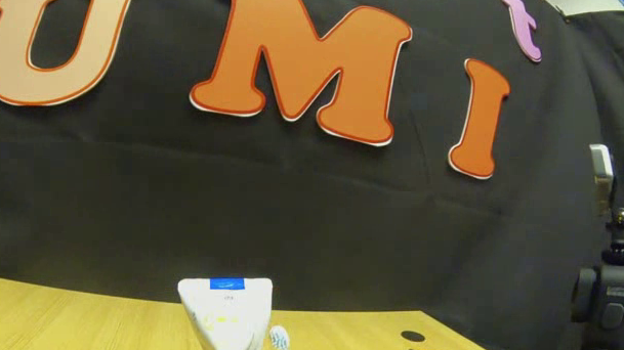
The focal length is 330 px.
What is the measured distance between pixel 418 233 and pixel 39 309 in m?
0.80

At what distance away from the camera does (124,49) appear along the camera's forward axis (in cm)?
43.4

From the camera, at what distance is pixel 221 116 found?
1.685 feet

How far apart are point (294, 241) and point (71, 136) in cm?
45.4

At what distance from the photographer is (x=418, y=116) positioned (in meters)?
0.65

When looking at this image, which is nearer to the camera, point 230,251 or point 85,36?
point 85,36

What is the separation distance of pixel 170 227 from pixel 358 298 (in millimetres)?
459

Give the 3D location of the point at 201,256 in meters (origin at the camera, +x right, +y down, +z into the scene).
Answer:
(-0.198, 0.165, 0.549)

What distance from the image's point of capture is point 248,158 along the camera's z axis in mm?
544

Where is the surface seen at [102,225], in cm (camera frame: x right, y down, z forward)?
(-35.6, 8.7, 47.4)

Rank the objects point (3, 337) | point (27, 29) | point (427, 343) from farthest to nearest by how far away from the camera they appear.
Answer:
point (427, 343) → point (27, 29) → point (3, 337)

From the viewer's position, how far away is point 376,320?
69.5cm

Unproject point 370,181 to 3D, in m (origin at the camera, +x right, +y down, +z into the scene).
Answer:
(0.114, 0.011, 0.637)

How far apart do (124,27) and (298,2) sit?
29.9 centimetres

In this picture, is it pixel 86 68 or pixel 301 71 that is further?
pixel 301 71

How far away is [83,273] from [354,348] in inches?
21.63

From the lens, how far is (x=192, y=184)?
0.52m

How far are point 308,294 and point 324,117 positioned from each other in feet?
1.34

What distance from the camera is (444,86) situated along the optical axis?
666 millimetres

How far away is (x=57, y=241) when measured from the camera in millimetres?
444

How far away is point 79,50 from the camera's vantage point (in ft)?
1.32

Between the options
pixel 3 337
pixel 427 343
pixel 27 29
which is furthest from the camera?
pixel 427 343

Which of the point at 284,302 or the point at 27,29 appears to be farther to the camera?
the point at 284,302
